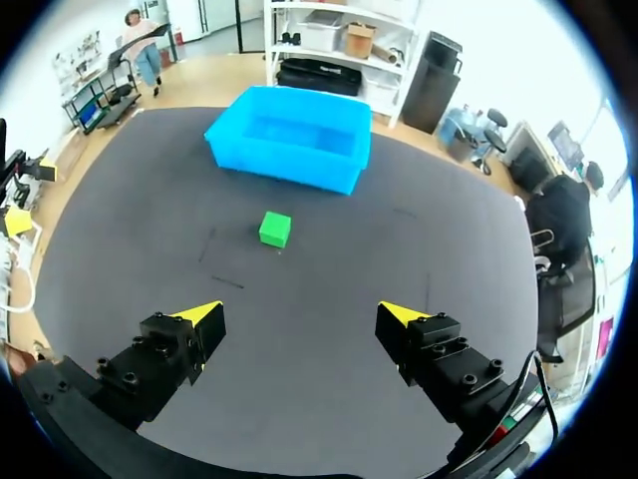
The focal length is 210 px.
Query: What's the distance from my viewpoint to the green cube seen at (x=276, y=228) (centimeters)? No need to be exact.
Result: From the viewpoint of this photo, the green cube seen at (x=276, y=228) is 24cm away.
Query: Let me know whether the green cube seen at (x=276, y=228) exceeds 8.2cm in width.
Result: No.
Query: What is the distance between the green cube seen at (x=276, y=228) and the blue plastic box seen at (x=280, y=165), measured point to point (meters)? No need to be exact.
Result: The actual distance between the green cube seen at (x=276, y=228) and the blue plastic box seen at (x=280, y=165) is close to 0.09m.
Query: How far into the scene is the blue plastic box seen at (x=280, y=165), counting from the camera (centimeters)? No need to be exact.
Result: The blue plastic box seen at (x=280, y=165) has a depth from the camera of 28cm.
